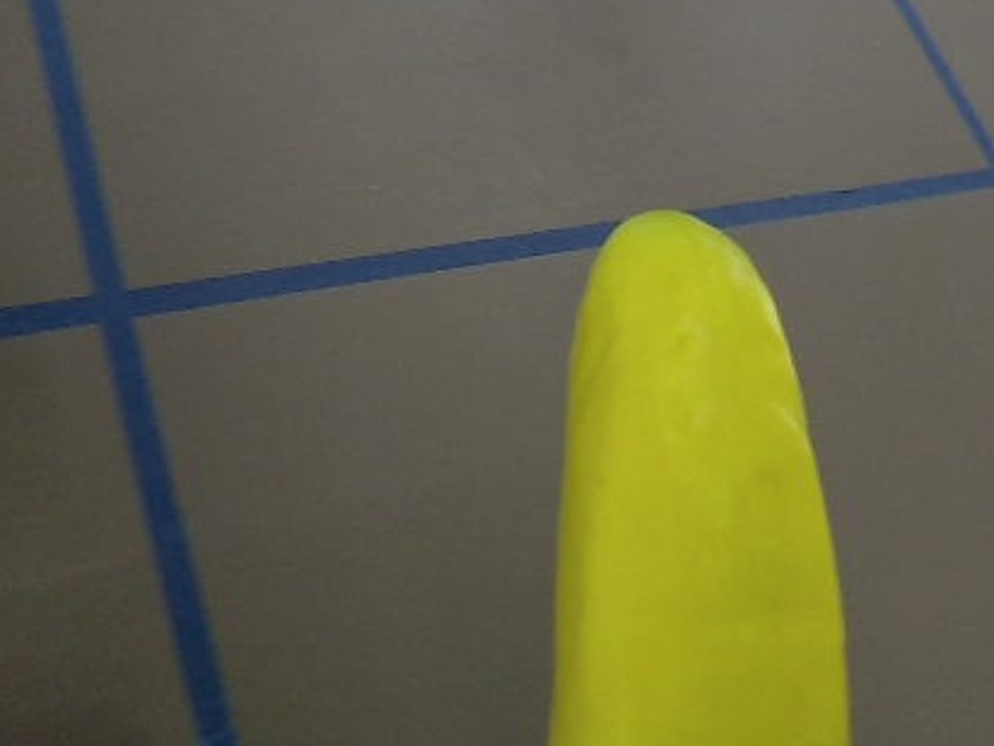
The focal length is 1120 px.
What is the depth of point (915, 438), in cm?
44.6
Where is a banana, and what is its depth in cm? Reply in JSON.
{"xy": [700, 674], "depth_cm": 14.0}
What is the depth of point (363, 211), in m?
0.41
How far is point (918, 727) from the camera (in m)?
0.39
